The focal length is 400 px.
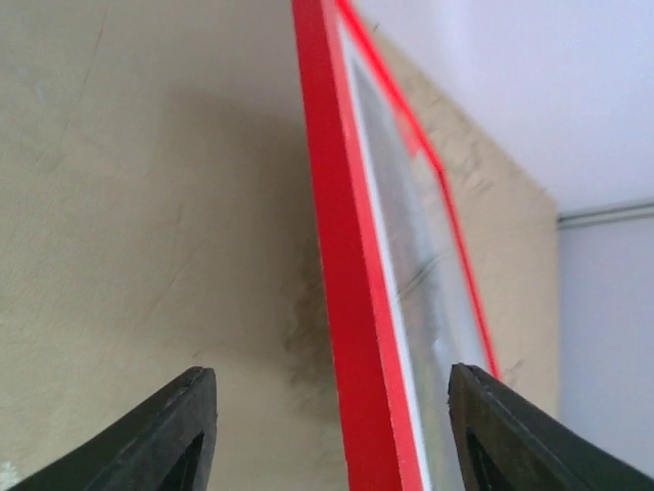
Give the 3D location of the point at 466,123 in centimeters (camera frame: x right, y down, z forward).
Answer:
(21.6, -19.3, 62.2)

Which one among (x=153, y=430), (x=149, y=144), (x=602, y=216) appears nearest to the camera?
(x=153, y=430)

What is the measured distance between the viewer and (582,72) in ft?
1.69

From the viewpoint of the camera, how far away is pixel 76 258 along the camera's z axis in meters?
0.26

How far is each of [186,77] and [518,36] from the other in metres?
0.40

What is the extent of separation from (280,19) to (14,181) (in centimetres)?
28.3

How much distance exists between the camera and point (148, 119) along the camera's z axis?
0.30 m

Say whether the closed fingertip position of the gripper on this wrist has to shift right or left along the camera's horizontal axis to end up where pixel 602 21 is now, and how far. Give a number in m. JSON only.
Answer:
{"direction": "right", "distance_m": 0.309}

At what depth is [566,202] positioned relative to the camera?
839 millimetres

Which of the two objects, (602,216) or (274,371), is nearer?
(274,371)

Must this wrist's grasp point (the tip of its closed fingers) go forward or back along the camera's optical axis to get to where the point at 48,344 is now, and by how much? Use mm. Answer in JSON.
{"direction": "forward", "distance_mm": 146}

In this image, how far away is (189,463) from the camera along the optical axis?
0.08 meters

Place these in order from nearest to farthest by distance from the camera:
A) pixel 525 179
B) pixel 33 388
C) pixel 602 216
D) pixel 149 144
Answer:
pixel 33 388 → pixel 149 144 → pixel 525 179 → pixel 602 216

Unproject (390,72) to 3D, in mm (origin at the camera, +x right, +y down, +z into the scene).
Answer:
(80, -223, 508)

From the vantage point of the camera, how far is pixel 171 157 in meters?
0.31

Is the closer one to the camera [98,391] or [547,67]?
[98,391]

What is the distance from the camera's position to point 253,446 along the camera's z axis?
31.4 cm

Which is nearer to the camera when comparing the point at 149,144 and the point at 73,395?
the point at 73,395

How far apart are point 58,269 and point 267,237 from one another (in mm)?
156

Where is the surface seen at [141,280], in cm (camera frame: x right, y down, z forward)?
(-13.2, 2.4, 28.1)

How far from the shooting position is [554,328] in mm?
750

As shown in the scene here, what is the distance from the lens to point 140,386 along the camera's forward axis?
27.2 cm

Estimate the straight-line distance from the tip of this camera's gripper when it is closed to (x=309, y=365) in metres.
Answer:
0.27

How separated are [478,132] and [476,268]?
0.747 ft

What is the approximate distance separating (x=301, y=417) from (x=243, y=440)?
5.6cm

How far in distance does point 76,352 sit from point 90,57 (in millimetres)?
201

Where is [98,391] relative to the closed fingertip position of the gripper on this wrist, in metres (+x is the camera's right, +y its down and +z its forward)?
(-0.149, 0.059, 0.159)
